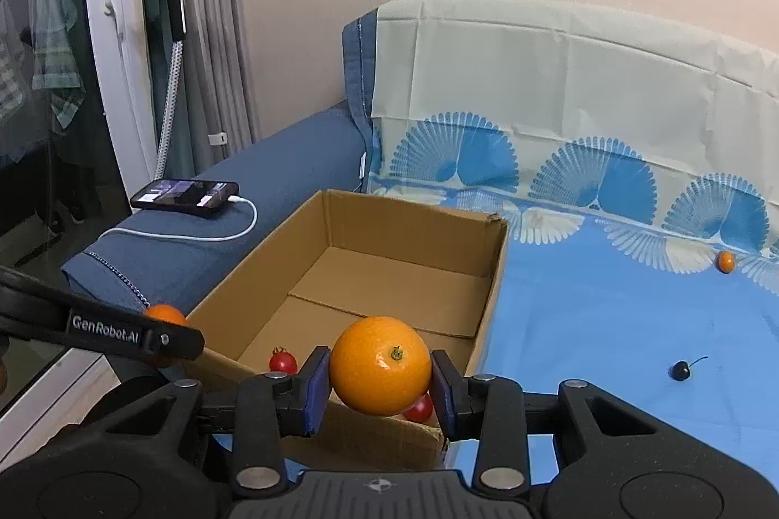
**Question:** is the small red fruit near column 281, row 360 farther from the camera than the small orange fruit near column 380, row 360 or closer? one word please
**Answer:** farther

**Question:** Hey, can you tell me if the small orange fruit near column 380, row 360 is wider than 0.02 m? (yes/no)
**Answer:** yes

